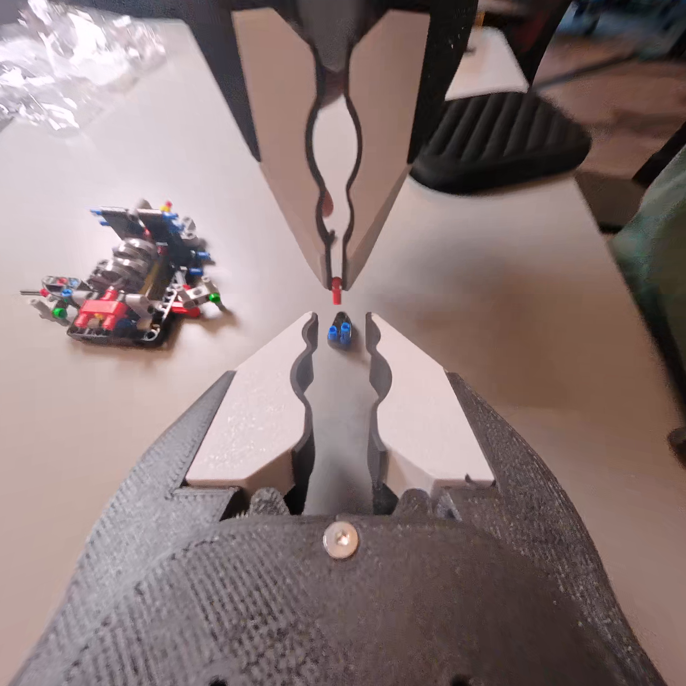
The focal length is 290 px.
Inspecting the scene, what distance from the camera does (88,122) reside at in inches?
11.98

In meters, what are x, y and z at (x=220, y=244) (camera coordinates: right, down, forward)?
(-0.096, -0.078, 0.226)

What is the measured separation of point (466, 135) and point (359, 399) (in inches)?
10.33

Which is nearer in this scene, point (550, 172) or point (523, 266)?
point (523, 266)

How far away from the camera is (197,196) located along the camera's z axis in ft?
0.826

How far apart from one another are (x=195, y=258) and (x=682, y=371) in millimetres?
326

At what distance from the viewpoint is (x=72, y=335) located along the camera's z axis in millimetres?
176

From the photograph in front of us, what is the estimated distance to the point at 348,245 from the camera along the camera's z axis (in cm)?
13.4

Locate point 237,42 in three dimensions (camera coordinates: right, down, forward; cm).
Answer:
(-3.5, -9.9, 9.5)

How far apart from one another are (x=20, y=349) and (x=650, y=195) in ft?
1.496

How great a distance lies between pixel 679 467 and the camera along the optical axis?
0.501 ft

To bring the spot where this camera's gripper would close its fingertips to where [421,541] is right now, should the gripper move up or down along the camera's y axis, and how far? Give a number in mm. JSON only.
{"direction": "down", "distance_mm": 49}

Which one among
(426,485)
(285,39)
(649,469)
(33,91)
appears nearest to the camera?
(426,485)

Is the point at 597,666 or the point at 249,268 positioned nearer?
the point at 597,666

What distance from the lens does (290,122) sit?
0.107 metres

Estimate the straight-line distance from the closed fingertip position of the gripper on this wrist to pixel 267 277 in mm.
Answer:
87

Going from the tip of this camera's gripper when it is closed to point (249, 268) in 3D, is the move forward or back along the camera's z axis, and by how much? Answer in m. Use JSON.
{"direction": "forward", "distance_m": 0.062}

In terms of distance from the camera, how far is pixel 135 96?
0.332 meters

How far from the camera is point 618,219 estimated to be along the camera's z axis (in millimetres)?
338

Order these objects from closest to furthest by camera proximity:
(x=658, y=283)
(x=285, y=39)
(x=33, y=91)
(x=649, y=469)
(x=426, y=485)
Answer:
(x=426, y=485) < (x=285, y=39) < (x=649, y=469) < (x=658, y=283) < (x=33, y=91)

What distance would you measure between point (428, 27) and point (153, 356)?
203 mm

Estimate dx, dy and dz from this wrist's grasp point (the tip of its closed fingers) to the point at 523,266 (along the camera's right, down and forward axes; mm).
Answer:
(137, -44, 65)

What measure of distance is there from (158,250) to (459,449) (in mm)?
230

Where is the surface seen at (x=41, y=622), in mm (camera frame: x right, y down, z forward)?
(-127, 118, 121)

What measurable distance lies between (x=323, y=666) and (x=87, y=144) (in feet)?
1.401

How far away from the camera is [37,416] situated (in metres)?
0.162

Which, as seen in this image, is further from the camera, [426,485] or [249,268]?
[249,268]
